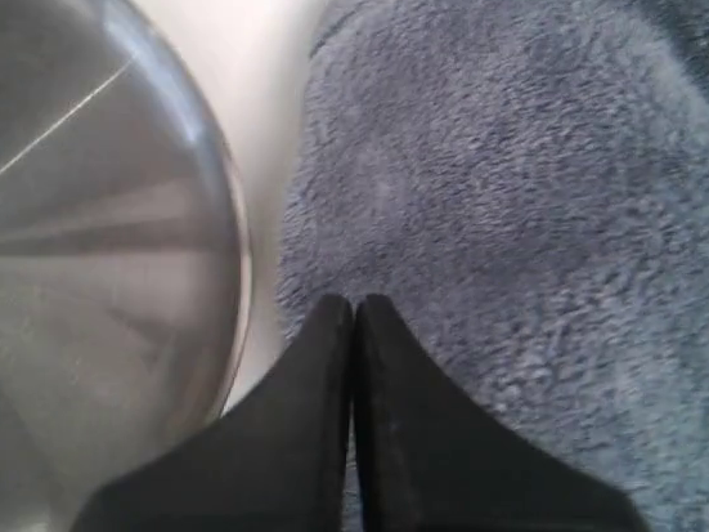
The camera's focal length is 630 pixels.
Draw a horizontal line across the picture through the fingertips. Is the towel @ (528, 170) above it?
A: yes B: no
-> A
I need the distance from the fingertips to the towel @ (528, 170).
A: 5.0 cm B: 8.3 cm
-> B
